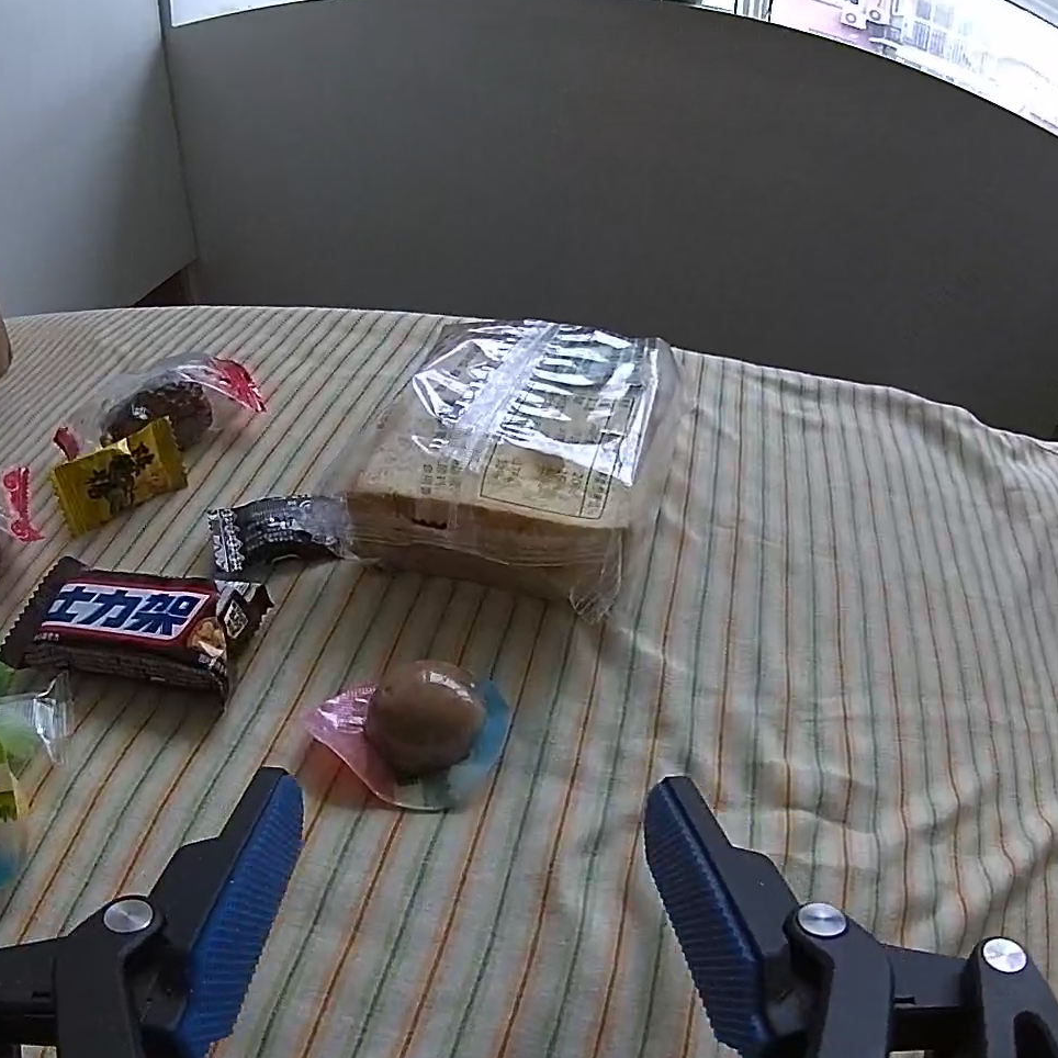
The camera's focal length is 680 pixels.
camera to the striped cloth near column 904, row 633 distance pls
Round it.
7 inches
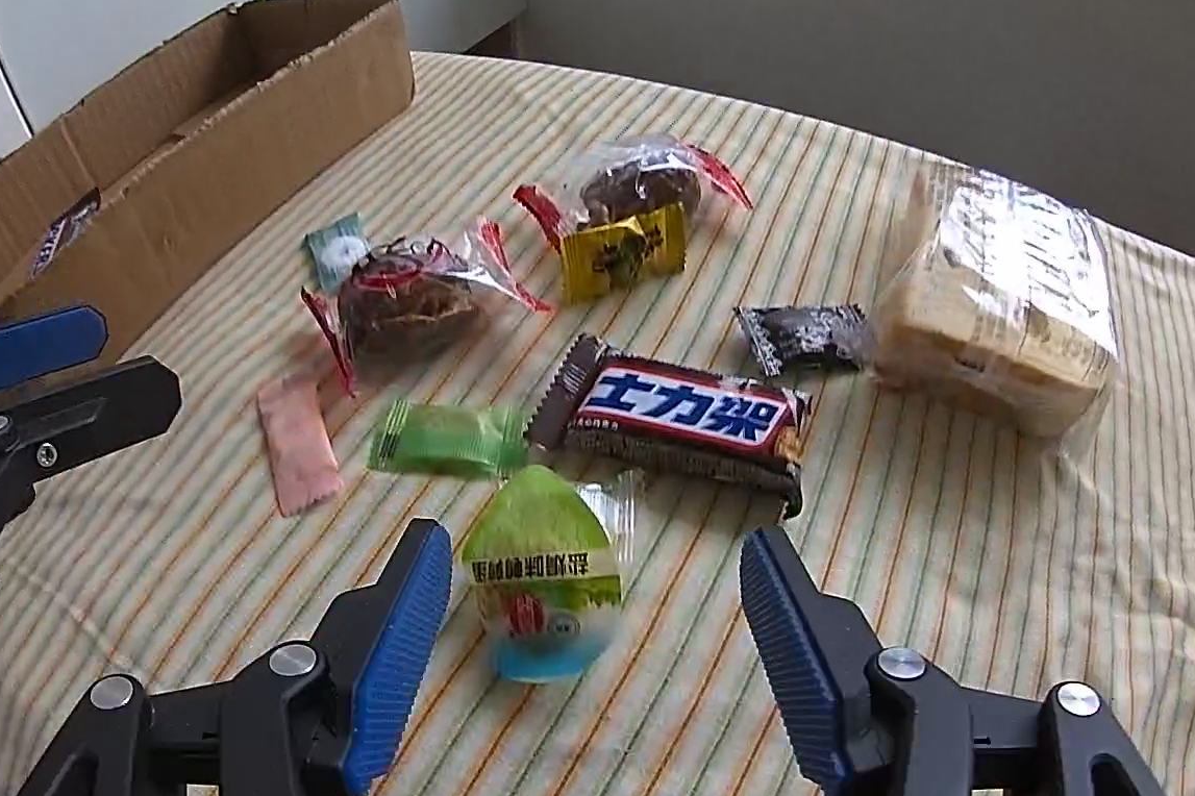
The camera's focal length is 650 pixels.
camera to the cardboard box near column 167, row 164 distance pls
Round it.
8 inches
